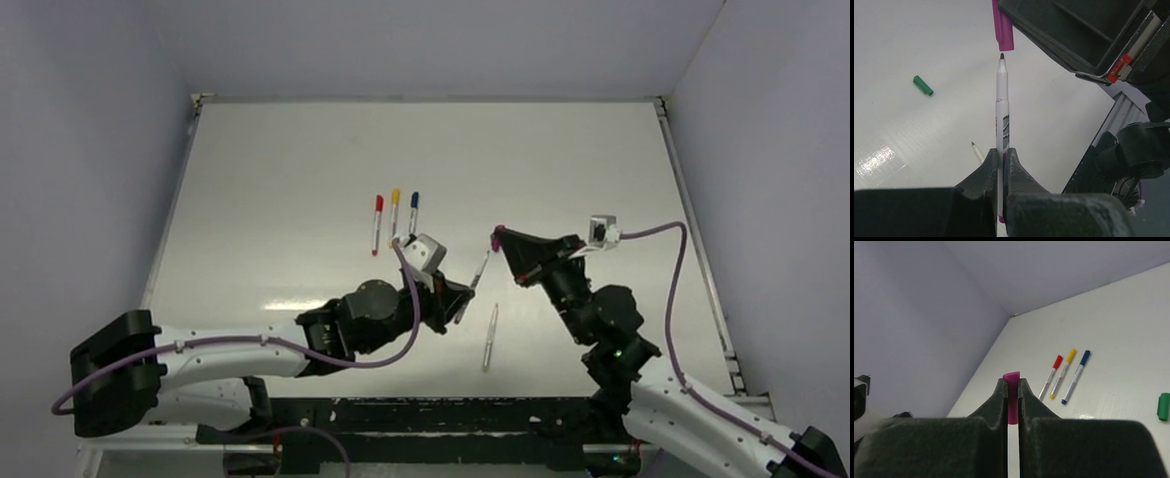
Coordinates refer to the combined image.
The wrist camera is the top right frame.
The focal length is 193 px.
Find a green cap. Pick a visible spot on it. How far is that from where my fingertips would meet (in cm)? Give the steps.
Where the fingertips would meet: pixel (1003, 152), depth ≈ 14.8 cm
Green cap: pixel (923, 85), depth ≈ 33.6 cm
Ahead = object depth - fingertip depth = 33.6 - 14.8 = 18.8 cm
Right of the fingertips ≈ -15.2 cm
Down from the fingertips ≈ -8.6 cm
Distance = √(ahead² + right² + down²) = √(18.8² + (-15.2)² + (-8.6)²) = 25.7 cm
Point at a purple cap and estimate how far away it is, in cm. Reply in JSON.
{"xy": [1003, 29], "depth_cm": 12.8}
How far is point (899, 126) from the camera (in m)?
0.296
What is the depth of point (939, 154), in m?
0.299
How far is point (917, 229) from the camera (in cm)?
3.0
